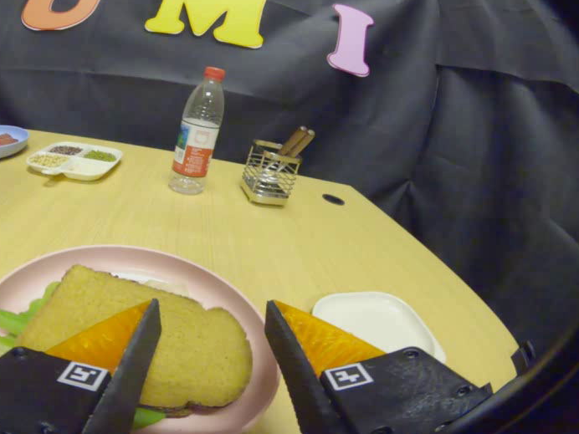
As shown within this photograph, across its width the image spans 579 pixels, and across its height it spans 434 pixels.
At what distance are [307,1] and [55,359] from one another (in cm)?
101.6

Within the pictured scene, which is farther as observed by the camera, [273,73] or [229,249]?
[273,73]

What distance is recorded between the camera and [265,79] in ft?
2.267

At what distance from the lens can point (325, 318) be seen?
0.837 feet

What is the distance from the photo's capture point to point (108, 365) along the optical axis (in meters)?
0.066

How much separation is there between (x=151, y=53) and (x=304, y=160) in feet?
2.024

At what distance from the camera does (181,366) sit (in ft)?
0.382

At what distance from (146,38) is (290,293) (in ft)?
2.578

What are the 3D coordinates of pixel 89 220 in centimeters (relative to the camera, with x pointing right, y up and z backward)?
(-24.0, -1.1, -26.5)

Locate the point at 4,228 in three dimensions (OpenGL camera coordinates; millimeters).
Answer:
(-306, -29, -170)

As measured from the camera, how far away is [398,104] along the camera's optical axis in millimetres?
847

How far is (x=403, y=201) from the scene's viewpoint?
3.353 feet

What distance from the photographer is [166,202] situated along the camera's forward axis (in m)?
0.376

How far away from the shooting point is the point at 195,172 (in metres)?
0.410

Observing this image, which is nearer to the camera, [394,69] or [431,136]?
[394,69]

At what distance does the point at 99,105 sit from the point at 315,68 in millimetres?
665

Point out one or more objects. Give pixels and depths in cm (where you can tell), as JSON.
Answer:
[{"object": "pink plate", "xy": [257, 385], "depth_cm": 14.7}, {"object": "water bottle", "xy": [197, 135]}, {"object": "wooden table", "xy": [215, 235], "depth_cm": 34.3}, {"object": "wire holder", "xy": [270, 175]}, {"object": "white tray", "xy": [375, 317], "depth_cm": 28.0}, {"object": "divided white dish", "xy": [75, 161], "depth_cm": 34.3}]
